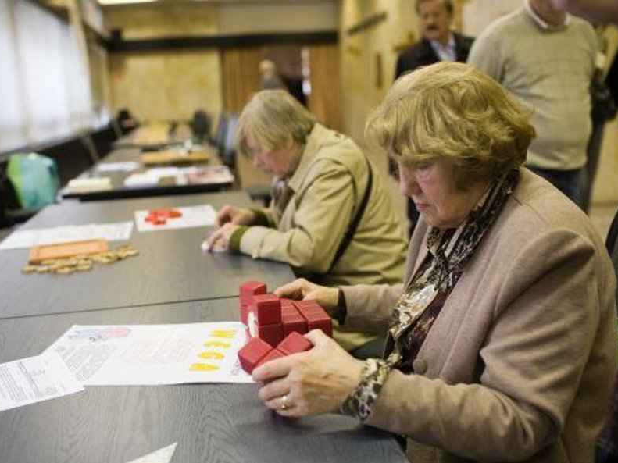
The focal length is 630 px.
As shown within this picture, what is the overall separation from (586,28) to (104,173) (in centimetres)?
312

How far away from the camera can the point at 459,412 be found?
2.98 ft

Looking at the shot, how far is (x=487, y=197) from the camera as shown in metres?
1.07

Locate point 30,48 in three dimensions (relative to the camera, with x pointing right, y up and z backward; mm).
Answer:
(-3330, 2183, -7553)

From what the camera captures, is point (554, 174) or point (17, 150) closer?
point (554, 174)

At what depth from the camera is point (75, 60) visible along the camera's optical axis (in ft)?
32.1

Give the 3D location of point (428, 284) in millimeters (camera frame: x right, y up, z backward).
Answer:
(225, -100, -1191)

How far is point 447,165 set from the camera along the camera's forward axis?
1038mm

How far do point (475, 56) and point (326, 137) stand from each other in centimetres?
102

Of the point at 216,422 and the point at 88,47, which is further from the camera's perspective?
the point at 88,47

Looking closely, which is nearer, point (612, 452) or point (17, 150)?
point (612, 452)

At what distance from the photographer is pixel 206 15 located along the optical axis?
1368cm

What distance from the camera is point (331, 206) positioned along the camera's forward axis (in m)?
1.95

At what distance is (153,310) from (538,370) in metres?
0.96

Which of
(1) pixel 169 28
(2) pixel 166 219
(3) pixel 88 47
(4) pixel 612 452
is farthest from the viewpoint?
(1) pixel 169 28

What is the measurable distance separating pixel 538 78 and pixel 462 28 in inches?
135

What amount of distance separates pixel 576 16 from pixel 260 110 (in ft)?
4.72

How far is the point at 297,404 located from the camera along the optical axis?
37.8 inches

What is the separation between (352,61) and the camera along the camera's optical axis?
42.3ft

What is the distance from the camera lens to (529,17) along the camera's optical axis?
268cm

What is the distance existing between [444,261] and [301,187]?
0.96 metres

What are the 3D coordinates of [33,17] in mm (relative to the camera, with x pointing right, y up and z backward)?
(-3399, 2646, -7819)

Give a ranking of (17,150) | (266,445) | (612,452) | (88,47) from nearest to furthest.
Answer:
1. (612,452)
2. (266,445)
3. (17,150)
4. (88,47)
